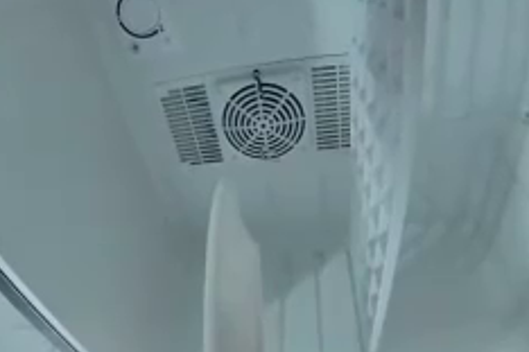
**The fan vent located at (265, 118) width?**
About 0.077 meters.

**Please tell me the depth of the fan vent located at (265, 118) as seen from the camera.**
About 0.318 meters.

